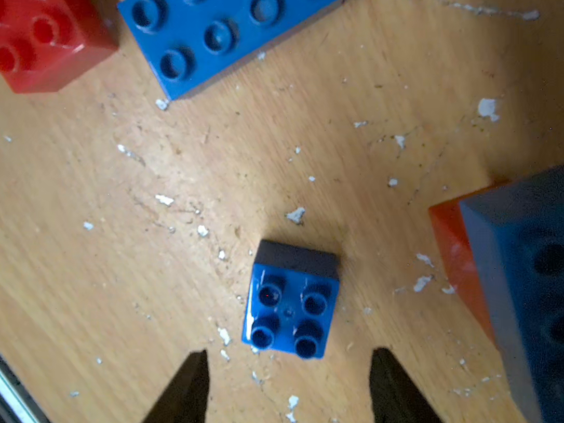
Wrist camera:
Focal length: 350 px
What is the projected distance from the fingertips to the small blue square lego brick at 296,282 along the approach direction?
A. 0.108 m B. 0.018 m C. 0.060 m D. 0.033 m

D

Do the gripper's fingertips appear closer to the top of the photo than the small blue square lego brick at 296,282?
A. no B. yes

A

